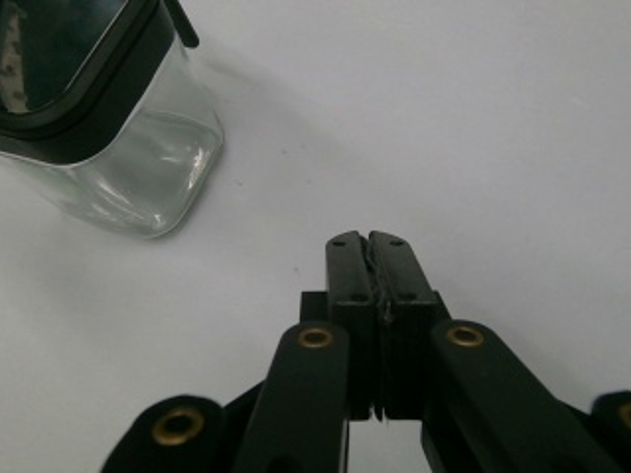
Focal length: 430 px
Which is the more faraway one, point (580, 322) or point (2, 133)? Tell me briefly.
Farther: point (580, 322)

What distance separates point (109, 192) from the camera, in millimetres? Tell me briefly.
Close to 205 millimetres.

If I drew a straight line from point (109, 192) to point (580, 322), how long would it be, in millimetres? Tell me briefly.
Roughly 215 millimetres.

